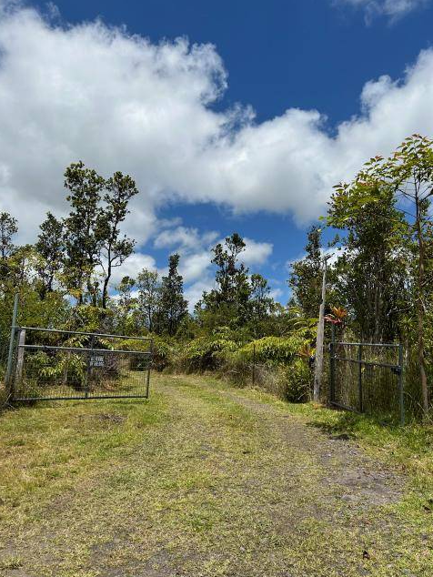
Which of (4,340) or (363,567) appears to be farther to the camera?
(4,340)

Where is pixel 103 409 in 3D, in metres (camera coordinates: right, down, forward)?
(-2.43, 2.61, 8.48)

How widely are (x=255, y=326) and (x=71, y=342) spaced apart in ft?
36.6

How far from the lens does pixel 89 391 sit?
401 inches

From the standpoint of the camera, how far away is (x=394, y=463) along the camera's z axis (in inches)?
209

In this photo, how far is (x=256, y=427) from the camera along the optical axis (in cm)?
755

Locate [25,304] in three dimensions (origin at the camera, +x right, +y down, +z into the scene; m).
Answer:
(-5.00, 0.42, 10.33)

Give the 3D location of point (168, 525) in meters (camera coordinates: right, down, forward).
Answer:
(-0.42, 2.06, 3.44)

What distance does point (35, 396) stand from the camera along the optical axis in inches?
338

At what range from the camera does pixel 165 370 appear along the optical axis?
67.3 feet

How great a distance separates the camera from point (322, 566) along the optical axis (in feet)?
9.41

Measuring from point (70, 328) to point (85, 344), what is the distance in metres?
0.70

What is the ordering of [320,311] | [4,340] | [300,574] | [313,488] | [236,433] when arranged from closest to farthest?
1. [300,574]
2. [313,488]
3. [236,433]
4. [4,340]
5. [320,311]

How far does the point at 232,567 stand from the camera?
2834 mm

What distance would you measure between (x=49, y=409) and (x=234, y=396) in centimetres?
577

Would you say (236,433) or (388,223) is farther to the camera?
(388,223)

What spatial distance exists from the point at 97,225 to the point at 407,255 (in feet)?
39.6

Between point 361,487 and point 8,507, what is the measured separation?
3.71 meters

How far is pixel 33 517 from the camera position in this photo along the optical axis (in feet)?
11.6

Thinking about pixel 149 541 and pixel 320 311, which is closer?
pixel 149 541

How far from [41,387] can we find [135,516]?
20.1 ft

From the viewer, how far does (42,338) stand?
10.8 m

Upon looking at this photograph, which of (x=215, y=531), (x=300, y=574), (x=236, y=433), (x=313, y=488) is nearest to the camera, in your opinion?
(x=300, y=574)
